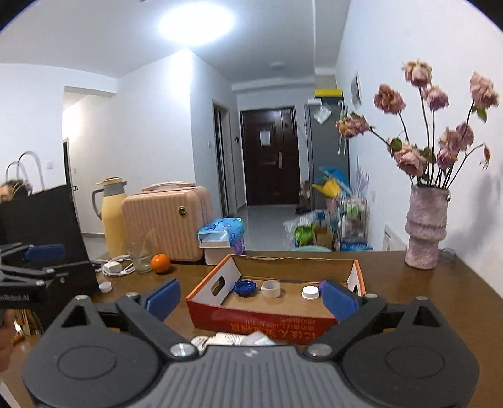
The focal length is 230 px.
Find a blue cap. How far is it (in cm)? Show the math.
Location: (244, 287)
Edges: (233, 288), (257, 288)
Size in the image = 257 - 233 = 24 px
Physical size ≈ 5.5 cm
Distance = focal length * physical size / size in the image = 230 * 5.5 / 24 = 52.7 cm
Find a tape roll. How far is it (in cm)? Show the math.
Location: (271, 288)
Edges: (260, 289), (280, 289)
Size in the image = 280 - 260 = 20 px
Physical size ≈ 4.5 cm
Distance = focal length * physical size / size in the image = 230 * 4.5 / 20 = 51.8 cm
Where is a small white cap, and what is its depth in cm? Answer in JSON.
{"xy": [105, 286], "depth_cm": 56.2}
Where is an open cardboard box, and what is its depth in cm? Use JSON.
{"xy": [261, 319], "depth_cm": 37.1}
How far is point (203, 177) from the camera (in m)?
3.121
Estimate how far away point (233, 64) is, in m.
3.163
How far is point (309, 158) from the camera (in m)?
2.987
